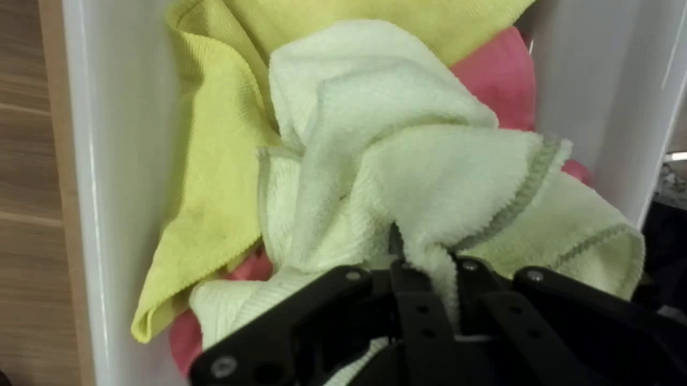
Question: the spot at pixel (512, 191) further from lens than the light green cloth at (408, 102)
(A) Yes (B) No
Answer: B

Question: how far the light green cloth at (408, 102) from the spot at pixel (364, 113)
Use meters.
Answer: 0.017 meters

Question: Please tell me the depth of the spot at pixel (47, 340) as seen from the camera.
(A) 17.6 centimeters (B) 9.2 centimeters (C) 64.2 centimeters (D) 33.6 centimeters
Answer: C

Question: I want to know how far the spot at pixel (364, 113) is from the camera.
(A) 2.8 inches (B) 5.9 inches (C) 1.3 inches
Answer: B

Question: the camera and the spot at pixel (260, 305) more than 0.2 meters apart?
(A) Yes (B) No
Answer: B

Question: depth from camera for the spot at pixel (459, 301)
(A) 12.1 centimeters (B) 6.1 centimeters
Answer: A

